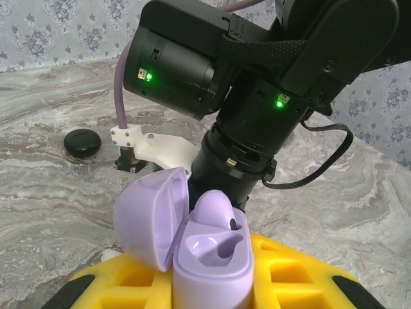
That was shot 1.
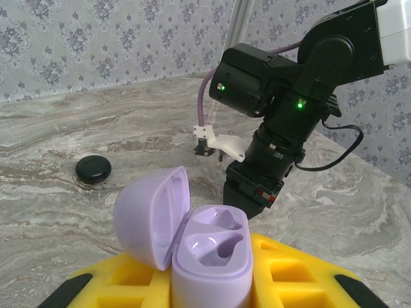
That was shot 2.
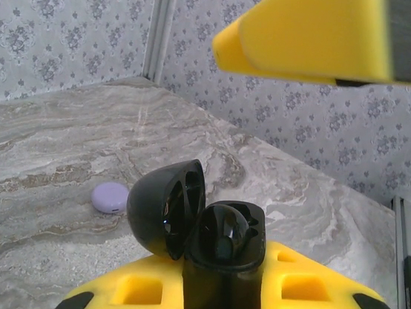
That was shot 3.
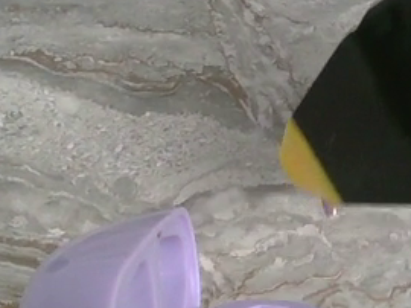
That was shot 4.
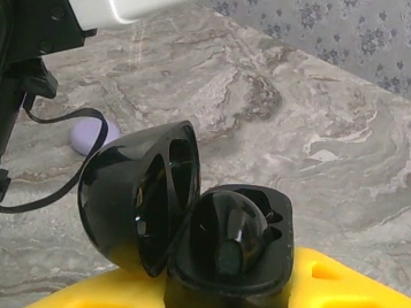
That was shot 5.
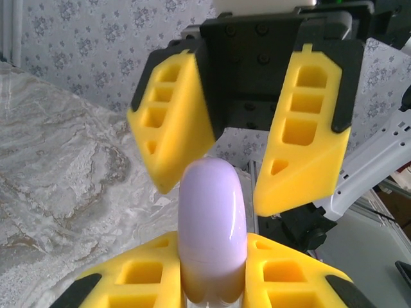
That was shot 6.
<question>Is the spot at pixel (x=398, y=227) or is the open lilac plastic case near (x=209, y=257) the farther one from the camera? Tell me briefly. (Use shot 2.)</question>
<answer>The spot at pixel (x=398, y=227).</answer>
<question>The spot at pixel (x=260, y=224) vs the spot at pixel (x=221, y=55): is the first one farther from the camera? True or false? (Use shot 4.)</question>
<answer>False</answer>
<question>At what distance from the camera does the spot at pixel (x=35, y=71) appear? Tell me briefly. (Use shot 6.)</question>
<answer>Its depth is about 69.8 centimetres.</answer>
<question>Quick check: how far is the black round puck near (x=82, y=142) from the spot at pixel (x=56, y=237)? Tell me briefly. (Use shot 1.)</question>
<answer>Approximately 13.7 centimetres.</answer>
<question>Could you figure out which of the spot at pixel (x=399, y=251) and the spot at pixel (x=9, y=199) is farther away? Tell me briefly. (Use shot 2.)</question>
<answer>The more distant is the spot at pixel (x=399, y=251).</answer>
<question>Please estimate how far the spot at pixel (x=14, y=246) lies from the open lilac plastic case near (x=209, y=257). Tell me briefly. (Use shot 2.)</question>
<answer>The distance is about 30.8 centimetres.</answer>
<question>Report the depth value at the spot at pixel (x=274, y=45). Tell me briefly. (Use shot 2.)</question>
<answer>That's 75.1 centimetres.</answer>
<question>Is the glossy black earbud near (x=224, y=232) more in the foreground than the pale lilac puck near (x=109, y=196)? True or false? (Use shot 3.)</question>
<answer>True</answer>
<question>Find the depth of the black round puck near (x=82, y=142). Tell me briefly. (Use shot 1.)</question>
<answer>It's about 35.6 centimetres away.</answer>
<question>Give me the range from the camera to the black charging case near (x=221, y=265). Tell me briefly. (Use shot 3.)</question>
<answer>I'd say 6.6 centimetres.</answer>
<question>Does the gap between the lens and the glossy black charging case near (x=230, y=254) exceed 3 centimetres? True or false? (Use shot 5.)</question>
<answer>True</answer>
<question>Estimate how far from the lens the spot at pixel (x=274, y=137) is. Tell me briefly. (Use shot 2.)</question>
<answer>Around 28.5 centimetres.</answer>
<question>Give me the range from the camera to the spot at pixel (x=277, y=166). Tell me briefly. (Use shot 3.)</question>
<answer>Depth: 61.2 centimetres.</answer>
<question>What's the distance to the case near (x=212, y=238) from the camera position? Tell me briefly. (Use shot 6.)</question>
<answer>6.6 centimetres, roughly.</answer>
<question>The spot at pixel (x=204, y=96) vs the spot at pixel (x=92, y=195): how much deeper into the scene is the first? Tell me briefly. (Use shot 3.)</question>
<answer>I'd say 44.6 centimetres.</answer>
